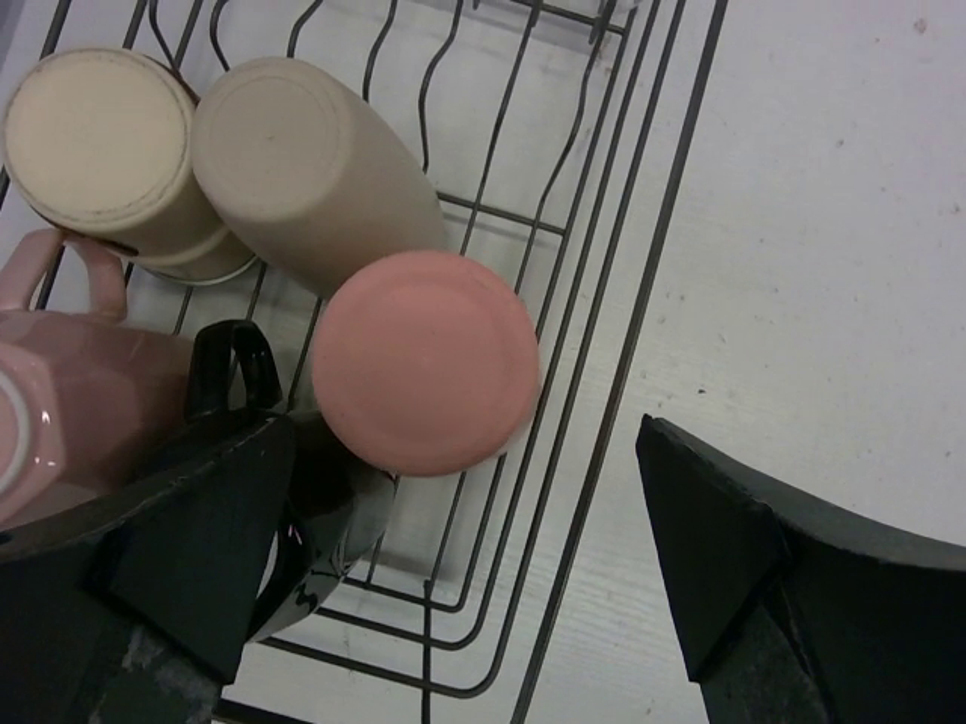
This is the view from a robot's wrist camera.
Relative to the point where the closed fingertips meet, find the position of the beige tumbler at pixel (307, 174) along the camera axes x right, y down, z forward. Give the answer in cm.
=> (-4.8, -8.2, 2.8)
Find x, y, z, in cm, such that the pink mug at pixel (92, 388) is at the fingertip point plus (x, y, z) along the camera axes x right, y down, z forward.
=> (-11.5, -1.8, 3.2)
